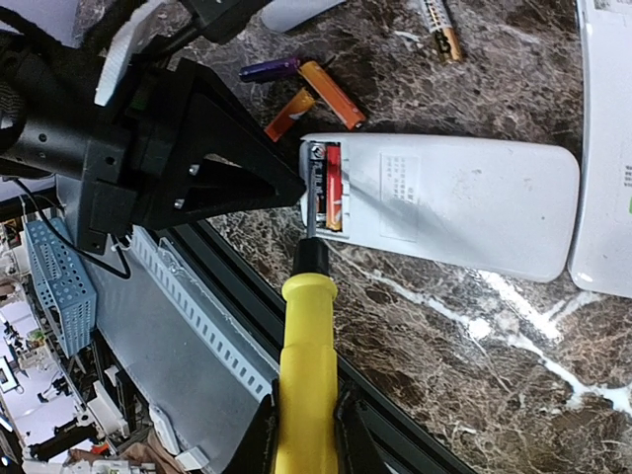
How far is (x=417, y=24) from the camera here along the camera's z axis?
126 millimetres

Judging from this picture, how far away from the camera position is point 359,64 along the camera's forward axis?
150mm

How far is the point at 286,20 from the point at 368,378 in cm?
21.9

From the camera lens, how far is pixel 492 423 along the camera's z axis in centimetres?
15.9

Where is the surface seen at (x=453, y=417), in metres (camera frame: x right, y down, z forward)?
(0.090, 0.110, 0.174)

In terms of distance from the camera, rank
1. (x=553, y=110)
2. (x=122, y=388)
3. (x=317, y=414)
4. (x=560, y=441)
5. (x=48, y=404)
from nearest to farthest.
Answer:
1. (x=317, y=414)
2. (x=553, y=110)
3. (x=560, y=441)
4. (x=122, y=388)
5. (x=48, y=404)

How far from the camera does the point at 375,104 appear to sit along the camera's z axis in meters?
0.152

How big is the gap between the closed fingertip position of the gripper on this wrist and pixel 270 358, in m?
0.172

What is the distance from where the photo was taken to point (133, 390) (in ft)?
2.032

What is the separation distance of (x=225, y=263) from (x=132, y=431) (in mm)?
851

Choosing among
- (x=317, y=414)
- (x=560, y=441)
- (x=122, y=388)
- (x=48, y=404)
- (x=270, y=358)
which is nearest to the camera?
(x=317, y=414)

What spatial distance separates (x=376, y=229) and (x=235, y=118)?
0.082 metres

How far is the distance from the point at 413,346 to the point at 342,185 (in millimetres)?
99

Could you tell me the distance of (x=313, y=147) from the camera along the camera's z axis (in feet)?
0.538

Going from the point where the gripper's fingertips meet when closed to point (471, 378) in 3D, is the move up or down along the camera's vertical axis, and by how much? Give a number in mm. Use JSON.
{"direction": "down", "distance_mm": 26}

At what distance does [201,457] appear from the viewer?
455 millimetres

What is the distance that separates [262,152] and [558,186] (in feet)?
0.393

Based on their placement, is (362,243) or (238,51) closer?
(362,243)

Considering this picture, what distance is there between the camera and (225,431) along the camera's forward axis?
1.195ft

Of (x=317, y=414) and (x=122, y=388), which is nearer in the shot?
(x=317, y=414)

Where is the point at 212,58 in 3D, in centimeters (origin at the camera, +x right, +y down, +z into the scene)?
(-6.5, -12.3, 20.5)

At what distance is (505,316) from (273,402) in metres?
0.122

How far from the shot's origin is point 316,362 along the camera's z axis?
0.089 meters

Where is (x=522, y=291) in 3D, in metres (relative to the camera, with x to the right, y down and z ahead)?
(0.100, 0.025, 0.134)

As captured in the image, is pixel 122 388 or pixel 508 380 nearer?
pixel 508 380

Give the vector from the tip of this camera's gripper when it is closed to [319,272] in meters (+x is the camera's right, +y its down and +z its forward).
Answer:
(0.004, -0.040, 0.018)

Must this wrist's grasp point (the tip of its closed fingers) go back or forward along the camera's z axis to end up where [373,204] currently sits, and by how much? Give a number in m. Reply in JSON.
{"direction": "forward", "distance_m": 0.056}
